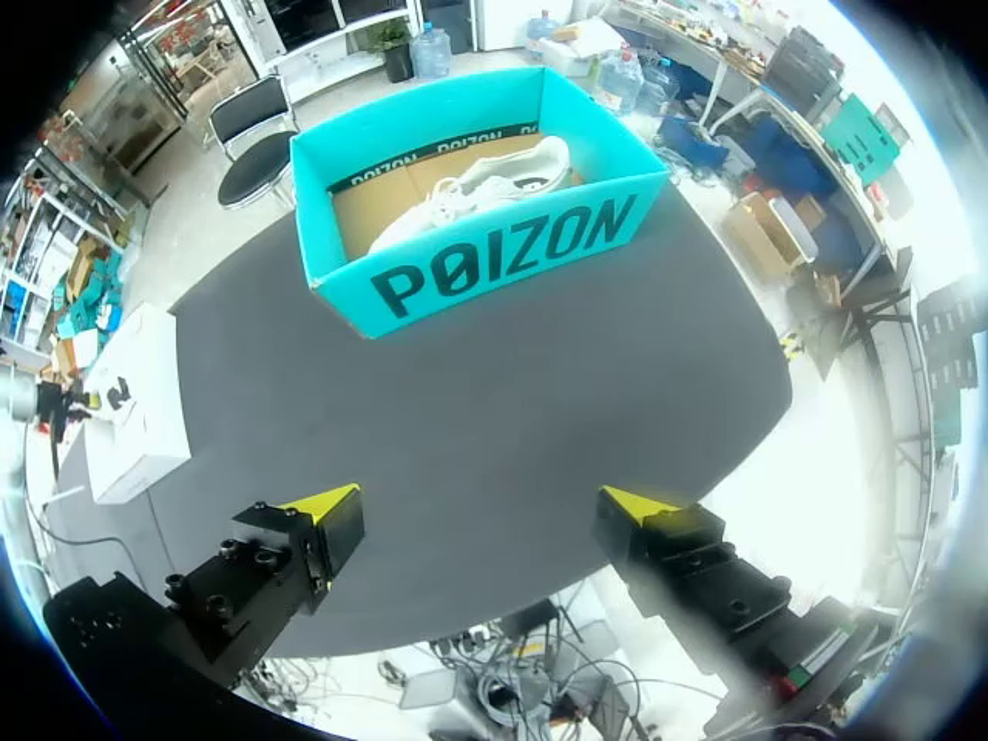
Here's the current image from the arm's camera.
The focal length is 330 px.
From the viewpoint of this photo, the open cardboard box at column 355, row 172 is 422 millimeters away.
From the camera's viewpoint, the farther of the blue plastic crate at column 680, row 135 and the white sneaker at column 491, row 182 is the blue plastic crate.
